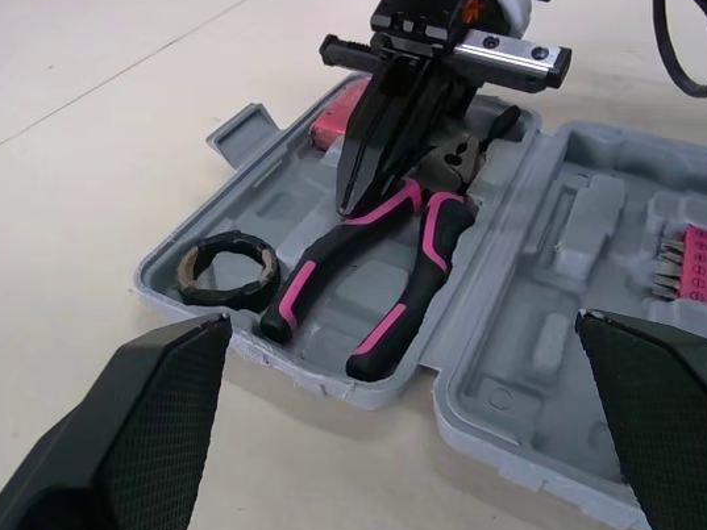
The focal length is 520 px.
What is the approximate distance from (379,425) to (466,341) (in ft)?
0.155

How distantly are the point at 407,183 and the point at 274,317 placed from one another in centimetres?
9.4

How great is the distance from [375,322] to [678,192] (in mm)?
179

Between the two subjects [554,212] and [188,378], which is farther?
[554,212]

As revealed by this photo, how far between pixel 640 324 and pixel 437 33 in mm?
168

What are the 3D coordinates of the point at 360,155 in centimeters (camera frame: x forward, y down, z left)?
(23.2, -4.8, -0.3)

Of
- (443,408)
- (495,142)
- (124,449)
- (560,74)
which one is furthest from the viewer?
(495,142)

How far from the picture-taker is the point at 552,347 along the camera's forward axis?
0.189m

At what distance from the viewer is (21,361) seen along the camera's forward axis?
22.5 cm

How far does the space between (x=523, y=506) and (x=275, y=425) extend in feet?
0.308

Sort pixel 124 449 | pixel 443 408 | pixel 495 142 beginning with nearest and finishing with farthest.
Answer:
pixel 124 449 < pixel 443 408 < pixel 495 142

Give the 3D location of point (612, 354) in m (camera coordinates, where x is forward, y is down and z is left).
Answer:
(0.088, 0.016, -0.045)

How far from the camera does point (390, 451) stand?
0.186 metres

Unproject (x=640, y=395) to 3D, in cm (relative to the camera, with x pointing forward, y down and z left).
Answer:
(7.9, 2.1, -4.5)

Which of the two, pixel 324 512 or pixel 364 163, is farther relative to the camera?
pixel 364 163

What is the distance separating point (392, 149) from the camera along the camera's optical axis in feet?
0.760

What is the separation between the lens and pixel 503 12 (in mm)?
235

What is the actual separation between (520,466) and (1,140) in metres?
0.387

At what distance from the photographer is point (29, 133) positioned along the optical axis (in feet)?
1.191

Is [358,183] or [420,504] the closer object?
[420,504]

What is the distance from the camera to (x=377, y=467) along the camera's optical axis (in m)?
0.183

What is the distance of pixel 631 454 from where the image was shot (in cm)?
8.1

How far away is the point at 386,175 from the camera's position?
0.233m
